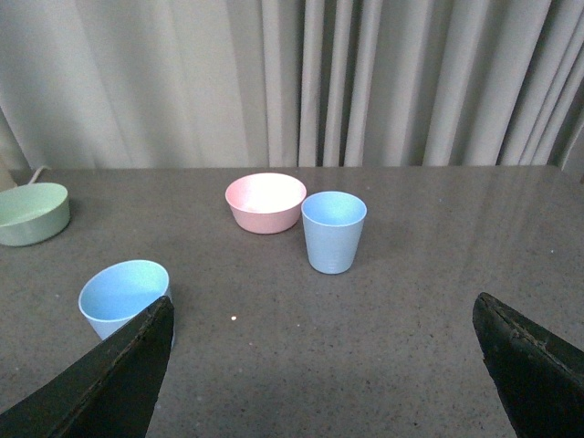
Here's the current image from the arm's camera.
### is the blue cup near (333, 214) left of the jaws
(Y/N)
N.

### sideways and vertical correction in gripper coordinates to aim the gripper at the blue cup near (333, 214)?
44 mm to the right and 157 mm down.

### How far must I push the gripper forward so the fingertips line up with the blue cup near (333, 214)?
About 338 mm.

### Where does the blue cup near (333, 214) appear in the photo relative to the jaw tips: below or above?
Above.

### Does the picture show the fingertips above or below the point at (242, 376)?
Above.

